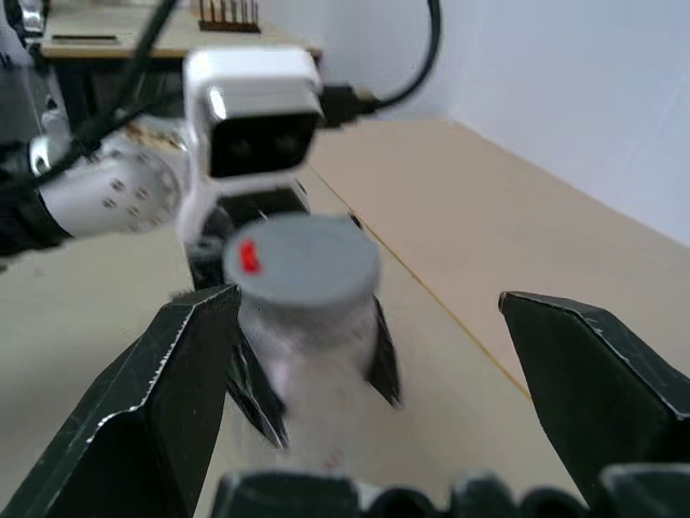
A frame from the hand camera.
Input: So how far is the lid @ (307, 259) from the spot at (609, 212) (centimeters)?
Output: 67.4
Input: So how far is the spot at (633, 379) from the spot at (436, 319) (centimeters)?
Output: 35.3
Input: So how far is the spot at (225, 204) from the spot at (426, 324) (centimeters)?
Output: 27.0
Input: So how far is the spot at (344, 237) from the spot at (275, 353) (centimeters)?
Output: 4.4
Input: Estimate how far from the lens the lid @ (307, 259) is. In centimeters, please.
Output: 13.2
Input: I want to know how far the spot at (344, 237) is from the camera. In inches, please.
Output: 5.6
